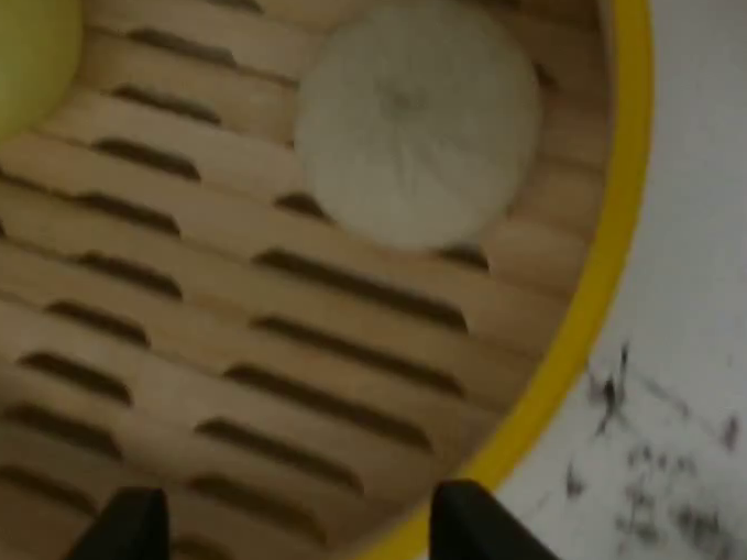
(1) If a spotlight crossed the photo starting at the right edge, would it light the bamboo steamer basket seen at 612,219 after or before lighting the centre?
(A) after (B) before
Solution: (B)
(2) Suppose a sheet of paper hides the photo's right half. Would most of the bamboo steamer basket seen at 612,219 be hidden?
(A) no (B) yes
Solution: (B)
